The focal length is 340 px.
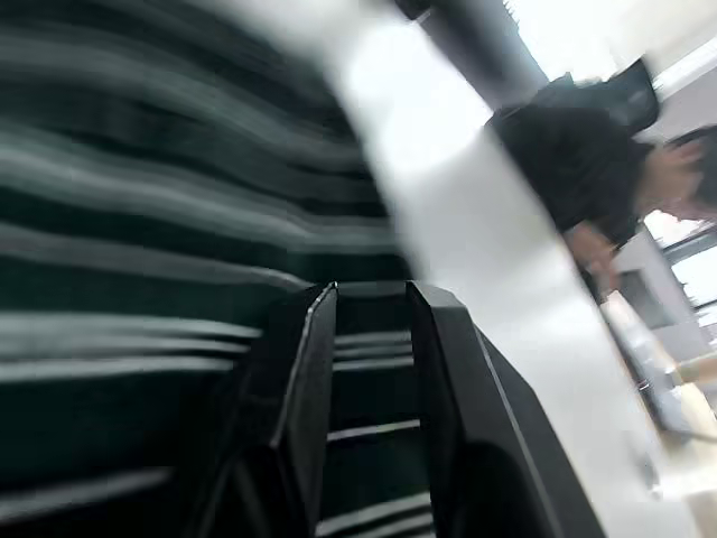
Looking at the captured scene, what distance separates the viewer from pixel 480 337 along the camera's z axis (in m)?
0.067

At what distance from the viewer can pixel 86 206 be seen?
78 millimetres

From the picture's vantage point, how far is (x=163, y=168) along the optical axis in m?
0.095

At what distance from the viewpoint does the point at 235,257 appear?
9.7 centimetres

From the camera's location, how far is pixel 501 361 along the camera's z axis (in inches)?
2.50

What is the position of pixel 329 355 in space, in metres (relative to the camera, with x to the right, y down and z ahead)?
(-0.008, 0.017, 0.078)

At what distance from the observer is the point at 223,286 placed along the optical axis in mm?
90

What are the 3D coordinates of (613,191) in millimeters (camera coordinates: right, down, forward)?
(634, -235, 862)

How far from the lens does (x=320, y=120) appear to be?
0.561ft

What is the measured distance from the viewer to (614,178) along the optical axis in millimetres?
861

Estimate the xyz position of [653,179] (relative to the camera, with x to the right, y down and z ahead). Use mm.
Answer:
(762, -273, 888)

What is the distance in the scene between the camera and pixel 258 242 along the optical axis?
105 millimetres
